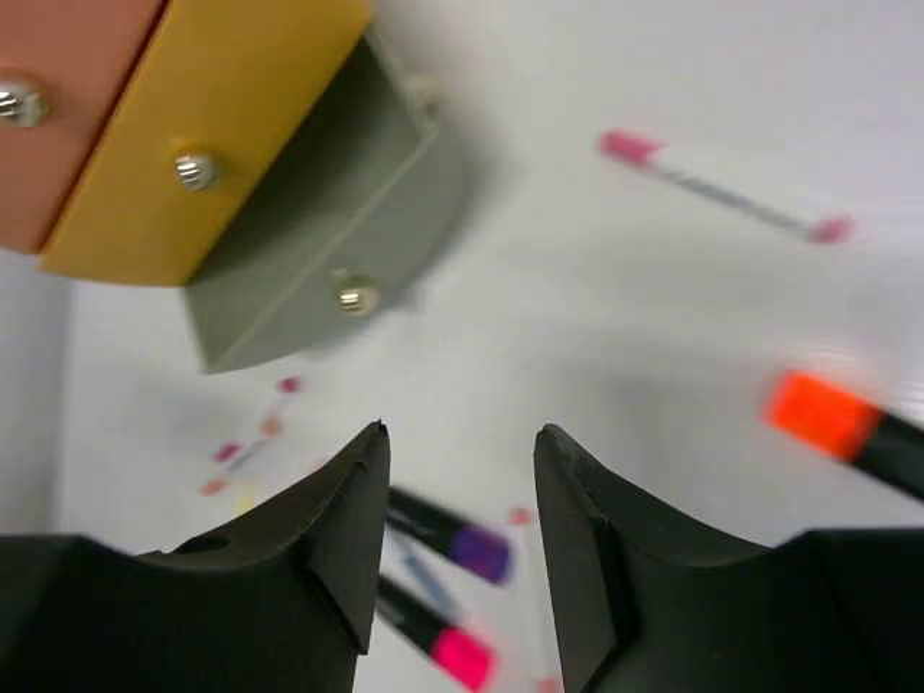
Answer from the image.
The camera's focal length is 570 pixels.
[INFO] gripper lateral delta to the metal knob at column 23, row 107 (millimeters): left by 180
[INFO] forward end effector travel left to the metal knob at column 23, row 107 (millimeters): 148
[INFO] the yellow-orange drawer at column 233, row 72 lateral side relative to the gripper: left
[INFO] the yellow-orange drawer at column 233, row 72 camera depth (millimeters): 262
